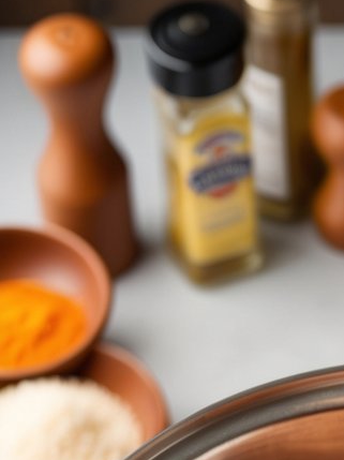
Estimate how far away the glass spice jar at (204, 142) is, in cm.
95.5
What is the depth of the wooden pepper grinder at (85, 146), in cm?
97.6
